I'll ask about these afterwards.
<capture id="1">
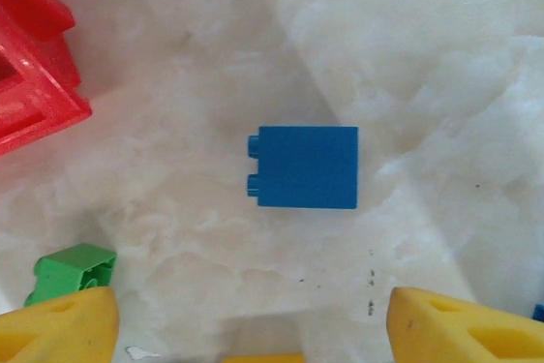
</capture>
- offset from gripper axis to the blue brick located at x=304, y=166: 20 mm to the right and 7 mm up.
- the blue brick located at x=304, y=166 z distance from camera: 147 mm.
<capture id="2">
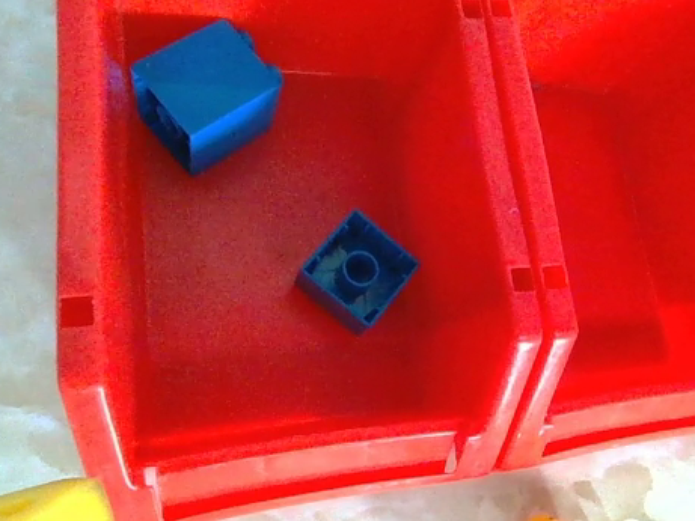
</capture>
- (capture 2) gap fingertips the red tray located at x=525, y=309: 85 mm.
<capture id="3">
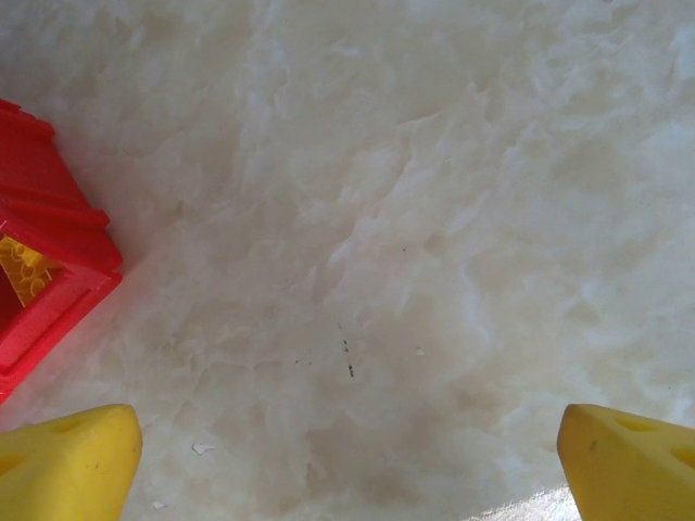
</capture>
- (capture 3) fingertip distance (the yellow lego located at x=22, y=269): 300 mm.
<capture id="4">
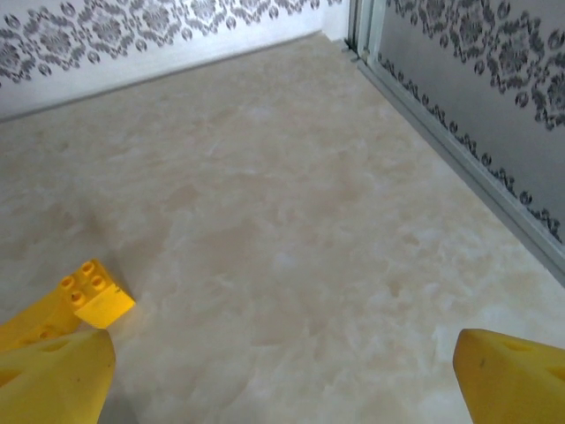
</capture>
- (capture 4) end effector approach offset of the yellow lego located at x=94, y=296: 125 mm.
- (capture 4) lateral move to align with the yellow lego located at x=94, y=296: 133 mm to the left.
